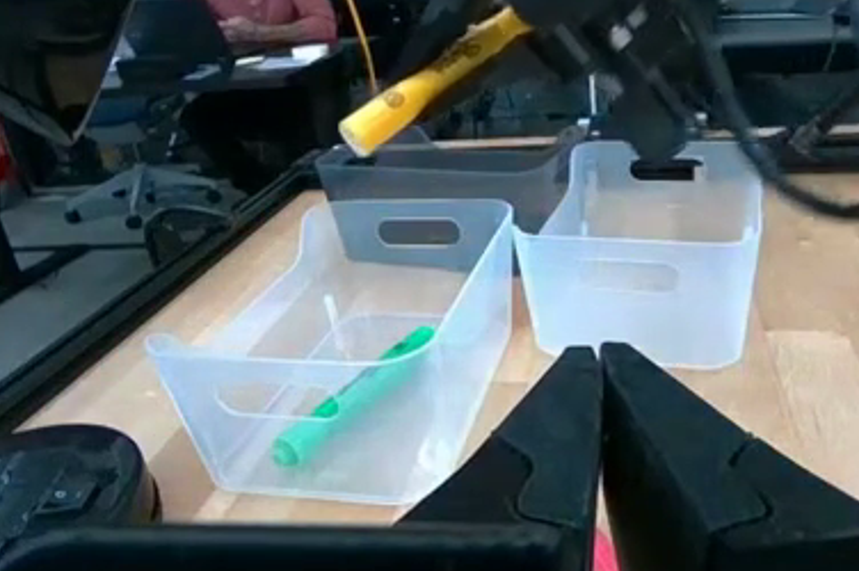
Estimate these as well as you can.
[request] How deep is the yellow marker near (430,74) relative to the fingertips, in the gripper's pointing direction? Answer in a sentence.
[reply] In the gripper's forward direction, the gap from the tips to the yellow marker near (430,74) measures 9.7 in.
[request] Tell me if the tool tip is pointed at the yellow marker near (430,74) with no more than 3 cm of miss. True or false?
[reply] False
